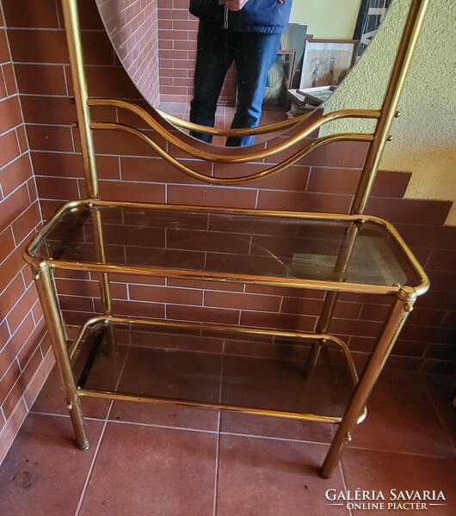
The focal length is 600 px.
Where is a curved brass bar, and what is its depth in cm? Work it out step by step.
Pixel: (231, 157)
Opposite edges: (92, 126), (378, 116)
Size in pixels = √((378 - 92)² + (126 - 116)²) = 286 px
Physical size ≈ 59.7 cm
Depth = focal length · physical size / size in pixels = 600 · 59.7 / 286 = 125.2 cm
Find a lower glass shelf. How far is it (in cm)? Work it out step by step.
Pixel: (215, 369)
Opposite edges: (70, 351), (354, 382)
Size in pixels = √((354 - 70)² + (382 - 351)²) = 286 px
Physical size ≈ 75.7 cm
Depth = focal length · physical size / size in pixels = 600 · 75.7 / 286 = 158.8 cm
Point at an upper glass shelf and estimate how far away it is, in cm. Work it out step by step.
Pixel: (231, 246)
Opposite edges: (41, 232), (416, 263)
Size in pixels = √((416 - 41)² + (263 - 232)²) = 376 px
Physical size ≈ 81.0 cm
Depth = focal length · physical size / size in pixels = 600 · 81.0 / 376 = 129.3 cm
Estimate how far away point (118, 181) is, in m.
1.434
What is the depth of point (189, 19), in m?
1.202
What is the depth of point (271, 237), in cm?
133.0
